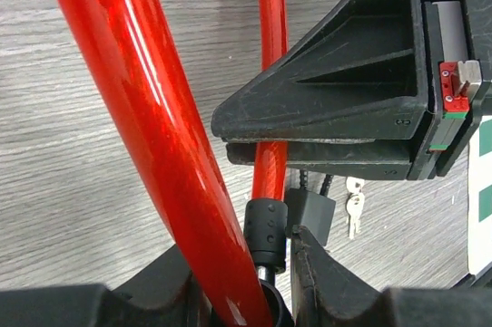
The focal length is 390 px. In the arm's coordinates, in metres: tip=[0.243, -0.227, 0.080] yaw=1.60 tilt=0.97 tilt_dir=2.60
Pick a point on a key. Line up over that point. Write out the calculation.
Key: at (355, 204)
Going straight down, the gripper lands at: (177, 205)
Gap right in the picture ≈ 0.142 m
Gap up in the picture ≈ -0.013 m
Picture right, in the arm's axes = (cos(yaw), sin(yaw)) = (cos(1.60), sin(1.60)) = (-0.029, 1.000)
Picture up, in the arm's axes = (-sin(yaw), cos(yaw)) = (-1.000, -0.029)
Move = gap right * picture right + gap up * picture up = 0.142 * (-0.029, 1.000) + (-0.013) * (-1.000, -0.029) = (0.009, 0.142) m
Goal = tip + move = (0.243, -0.227) + (0.009, 0.142) = (0.252, -0.085) m
Distance to move = sqrt(0.009^2 + 0.142^2) = 0.142 m
Lined up already (within 0.02 m)? 0.142 >= 0.02, so no
